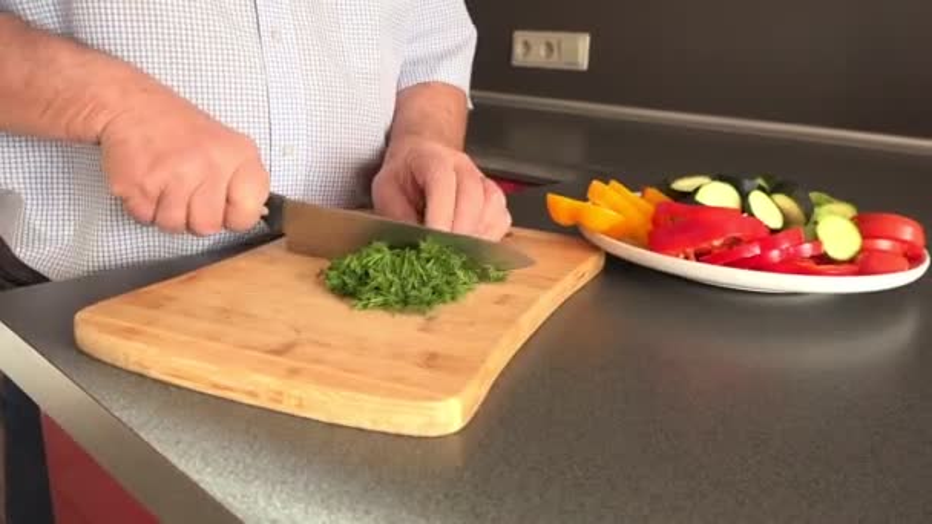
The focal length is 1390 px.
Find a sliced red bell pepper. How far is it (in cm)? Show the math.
Location: (704, 235)
Endpoints: (649, 242), (765, 227)
Size in pixels = √((765 − 649)² + (242 − 227)²) = 117 px
Real size ≈ 8.8 cm
Distance = focal length × real size ÷ size in pixels = 1390 × 8.8 ÷ 117 = 104.5 cm
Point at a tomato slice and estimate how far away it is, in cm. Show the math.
Location: (891, 229)
Endpoints: (854, 219), (925, 236)
Size in pixels = √((925 − 854)² + (236 − 219)²) = 73 px
Real size ≈ 5.6 cm
Distance = focal length × real size ÷ size in pixels = 1390 × 5.6 ÷ 73 = 106.6 cm
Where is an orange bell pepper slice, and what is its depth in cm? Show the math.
Location: (620, 207)
Endpoints: (590, 183), (647, 232)
Size in pixels = √((647 − 590)² + (232 − 183)²) = 75 px
Real size ≈ 6.0 cm
Distance = focal length × real size ÷ size in pixels = 1390 × 6.0 ÷ 75 = 111.2 cm
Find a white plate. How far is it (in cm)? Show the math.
Location: (754, 276)
Endpoints: (580, 230), (917, 279)
Size in pixels = √((917 − 580)² + (279 − 230)²) = 341 px
Real size ≈ 25.1 cm
Distance = focal length × real size ÷ size in pixels = 1390 × 25.1 ÷ 341 = 102.3 cm
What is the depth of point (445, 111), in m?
1.33
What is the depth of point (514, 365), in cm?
91.0
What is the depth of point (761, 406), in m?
0.87
